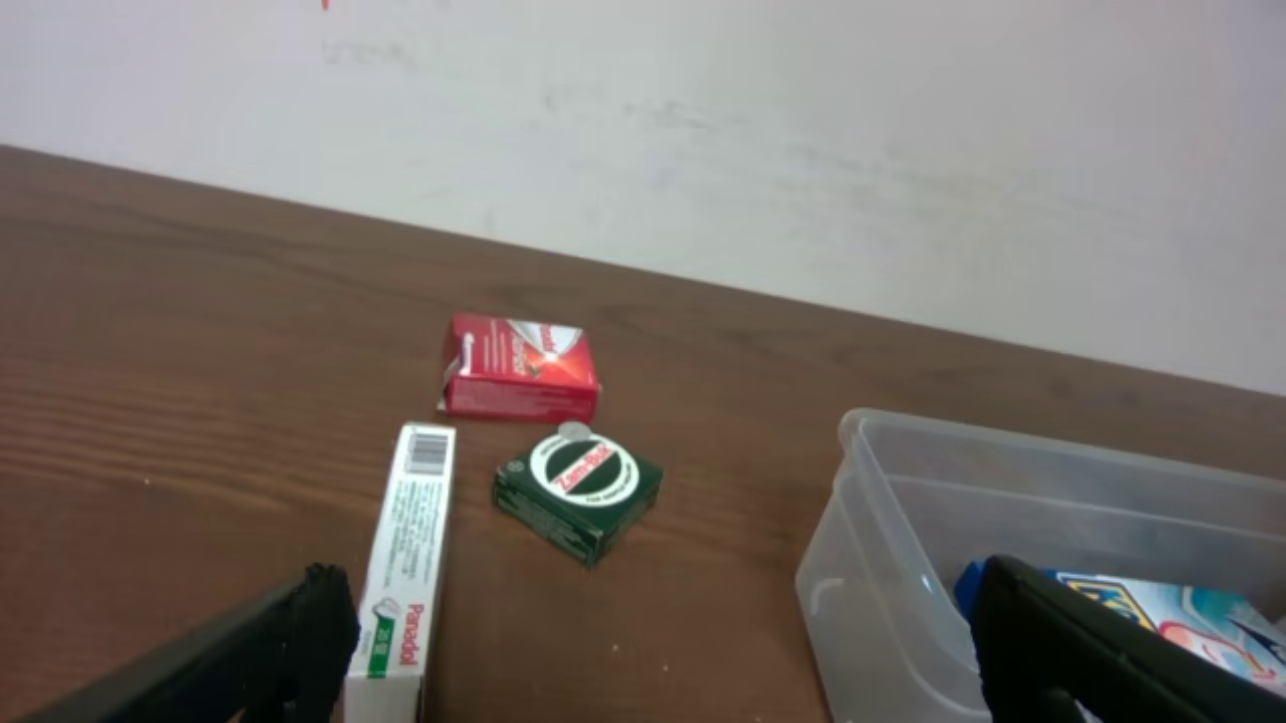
### width of the red box at (519, 364)?
8.6 cm

### Please work out how wide the dark green box at (577, 489) is.
6.3 cm

### Which one is closer to the lens, the dark green box at (577, 489) or the red box at (519, 364), in this image?
The dark green box

